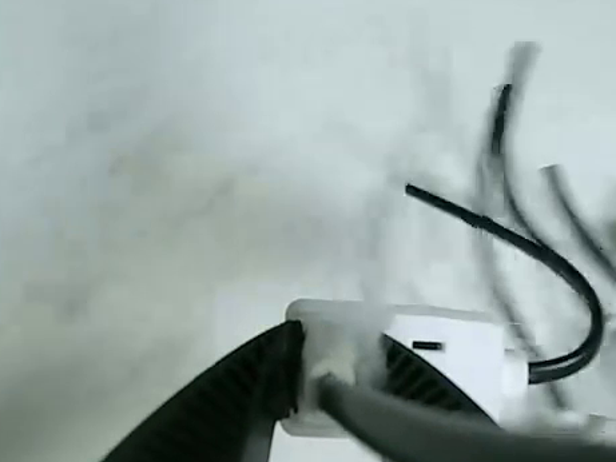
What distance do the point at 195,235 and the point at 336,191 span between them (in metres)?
0.057

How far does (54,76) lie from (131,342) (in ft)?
0.349

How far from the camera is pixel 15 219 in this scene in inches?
8.90

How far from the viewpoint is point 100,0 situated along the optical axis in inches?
9.94

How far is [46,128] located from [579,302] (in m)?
0.218

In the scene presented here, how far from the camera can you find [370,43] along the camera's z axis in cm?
25.9

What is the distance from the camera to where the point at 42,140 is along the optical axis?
23.5cm

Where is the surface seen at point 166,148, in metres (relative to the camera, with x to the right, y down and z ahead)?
(-0.054, -0.031, 0.238)

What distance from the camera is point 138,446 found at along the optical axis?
0.309ft

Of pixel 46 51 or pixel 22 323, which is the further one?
pixel 46 51

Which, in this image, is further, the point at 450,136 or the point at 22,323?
the point at 450,136

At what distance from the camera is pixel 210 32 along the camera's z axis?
9.98 inches

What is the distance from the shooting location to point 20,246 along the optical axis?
0.734ft

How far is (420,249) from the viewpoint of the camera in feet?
0.778

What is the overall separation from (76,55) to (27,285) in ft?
0.298

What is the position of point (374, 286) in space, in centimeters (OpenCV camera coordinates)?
(2.6, 2.1, 23.1)

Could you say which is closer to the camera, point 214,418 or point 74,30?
point 214,418
